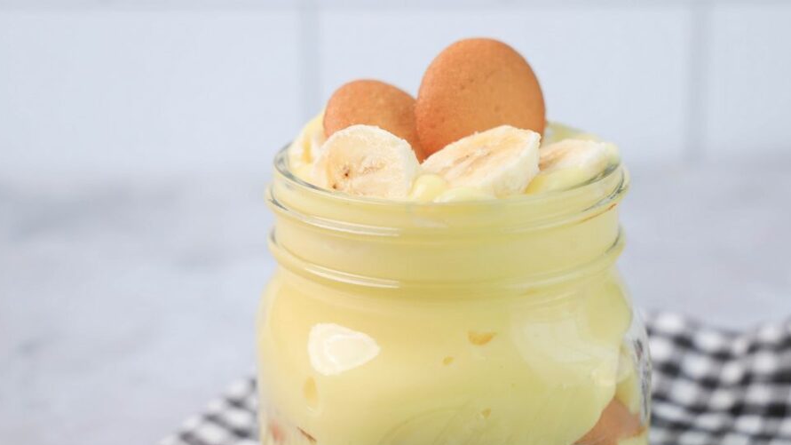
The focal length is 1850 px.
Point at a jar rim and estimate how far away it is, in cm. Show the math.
Location: (455, 210)
Edge pixels: (270, 203), (624, 193)
Size in pixels = sqrt((624 - 270)**2 + (203 - 193)**2) = 354 px
True size ~ 8.6 cm
Depth = focal length * true size / size in pixels = 1850 * 8.6 / 354 = 44.9 cm
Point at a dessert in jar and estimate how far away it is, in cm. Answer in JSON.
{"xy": [447, 330], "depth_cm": 44.7}
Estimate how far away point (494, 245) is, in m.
0.45
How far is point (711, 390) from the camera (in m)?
0.59
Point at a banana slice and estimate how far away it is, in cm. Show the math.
Location: (488, 161)
Edge pixels: (422, 168), (538, 155)
Size in pixels = sqrt((538 - 422)**2 + (168 - 155)**2) = 117 px
True size ~ 2.9 cm
Depth = focal length * true size / size in pixels = 1850 * 2.9 / 117 = 45.9 cm
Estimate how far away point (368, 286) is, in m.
0.45
